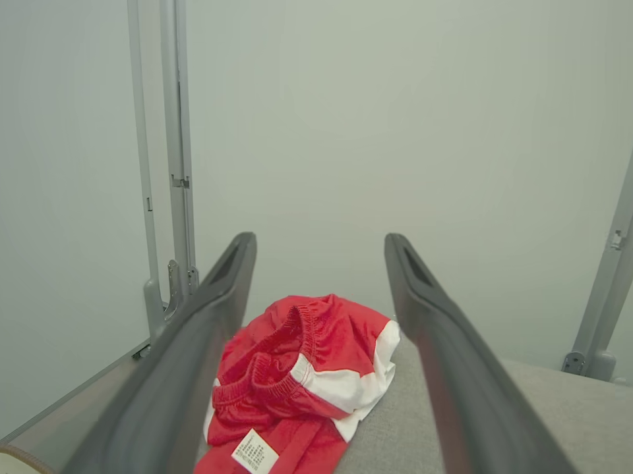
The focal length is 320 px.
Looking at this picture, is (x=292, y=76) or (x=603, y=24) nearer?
(x=603, y=24)

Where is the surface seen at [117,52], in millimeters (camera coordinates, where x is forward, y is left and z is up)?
(655, 428, 397)

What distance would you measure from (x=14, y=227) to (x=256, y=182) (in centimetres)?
49.5

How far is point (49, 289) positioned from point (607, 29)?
112.6 cm

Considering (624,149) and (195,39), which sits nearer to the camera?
(624,149)

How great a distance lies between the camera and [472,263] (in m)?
0.704

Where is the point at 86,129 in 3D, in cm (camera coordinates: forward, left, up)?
(62.2, 46.4, 21.8)

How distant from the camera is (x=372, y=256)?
779 mm

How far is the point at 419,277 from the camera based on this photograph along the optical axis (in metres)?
0.088

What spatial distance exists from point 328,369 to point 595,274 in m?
0.620

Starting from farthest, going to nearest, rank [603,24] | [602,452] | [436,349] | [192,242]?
[192,242] → [603,24] → [602,452] → [436,349]

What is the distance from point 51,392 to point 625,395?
96.5 centimetres

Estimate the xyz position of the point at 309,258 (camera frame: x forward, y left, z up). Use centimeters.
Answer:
(84.1, 1.5, -5.4)

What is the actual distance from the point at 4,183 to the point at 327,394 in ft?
2.008

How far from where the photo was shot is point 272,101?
75.6cm

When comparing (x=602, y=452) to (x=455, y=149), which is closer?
(x=602, y=452)

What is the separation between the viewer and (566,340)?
0.680m

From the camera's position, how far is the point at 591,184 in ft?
1.937

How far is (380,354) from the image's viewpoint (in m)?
0.376

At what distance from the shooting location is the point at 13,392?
563mm

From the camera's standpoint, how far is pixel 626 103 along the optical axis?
21.18 inches

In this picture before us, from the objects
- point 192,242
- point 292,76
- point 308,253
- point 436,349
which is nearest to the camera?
point 436,349

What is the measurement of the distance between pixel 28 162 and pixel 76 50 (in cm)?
23.3
